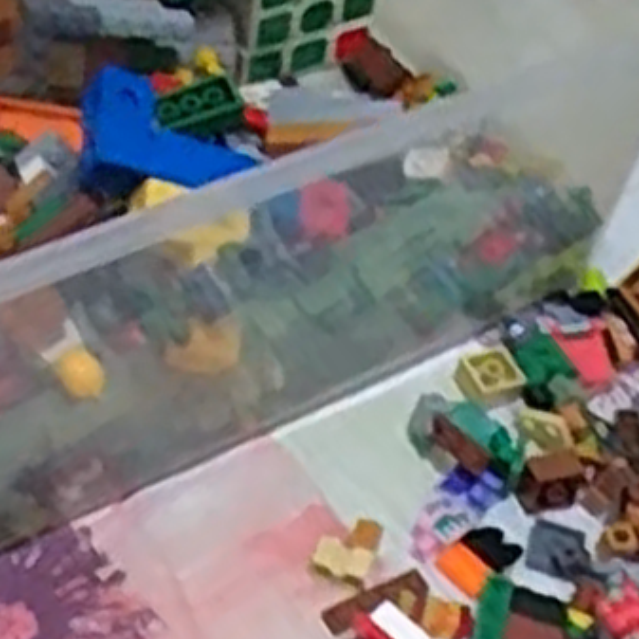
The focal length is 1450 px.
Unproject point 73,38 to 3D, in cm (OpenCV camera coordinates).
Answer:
(-8.4, -9.5, 49.1)

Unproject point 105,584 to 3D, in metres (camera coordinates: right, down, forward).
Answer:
(-0.060, 0.074, 0.402)

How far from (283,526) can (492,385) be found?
0.283ft

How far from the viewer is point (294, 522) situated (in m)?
0.42

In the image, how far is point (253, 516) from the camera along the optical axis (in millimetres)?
424

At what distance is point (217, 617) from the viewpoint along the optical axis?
399 millimetres

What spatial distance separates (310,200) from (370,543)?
0.10 m

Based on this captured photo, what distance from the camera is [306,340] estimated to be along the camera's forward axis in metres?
0.45

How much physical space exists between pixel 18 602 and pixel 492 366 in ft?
0.54

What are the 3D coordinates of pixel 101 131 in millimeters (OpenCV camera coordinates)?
(-62, -54, 414)

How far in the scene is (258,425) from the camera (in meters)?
0.45

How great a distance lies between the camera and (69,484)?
415 millimetres

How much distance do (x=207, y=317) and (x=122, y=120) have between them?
2.50 inches

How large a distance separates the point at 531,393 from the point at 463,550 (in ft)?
0.20

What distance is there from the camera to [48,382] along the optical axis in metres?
0.41

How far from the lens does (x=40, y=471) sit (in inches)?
16.06

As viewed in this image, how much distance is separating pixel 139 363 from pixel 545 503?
12.7 cm

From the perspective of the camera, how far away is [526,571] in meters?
0.42
